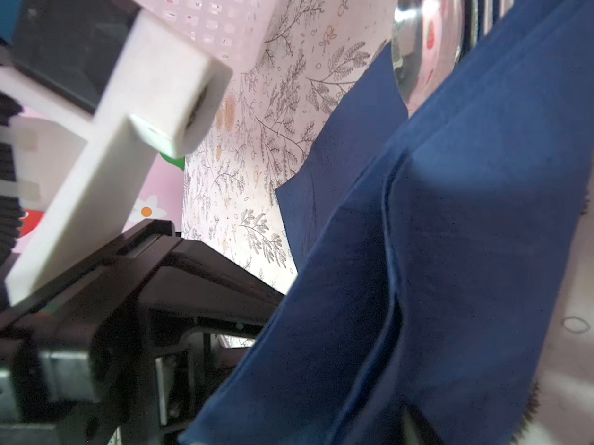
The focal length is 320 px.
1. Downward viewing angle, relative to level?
29 deg
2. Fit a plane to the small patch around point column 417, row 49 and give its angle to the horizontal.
16 deg
